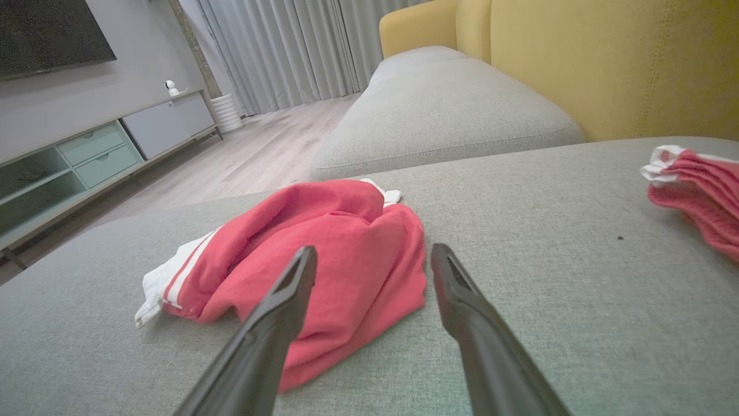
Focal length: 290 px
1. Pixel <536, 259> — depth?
roughly 19.6 centimetres
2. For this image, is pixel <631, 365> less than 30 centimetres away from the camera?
yes
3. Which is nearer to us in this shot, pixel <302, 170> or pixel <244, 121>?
pixel <302, 170>
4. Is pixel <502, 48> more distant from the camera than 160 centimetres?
no
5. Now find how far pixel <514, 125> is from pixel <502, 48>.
roughly 83.5 centimetres
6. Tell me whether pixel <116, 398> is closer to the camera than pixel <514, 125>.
yes
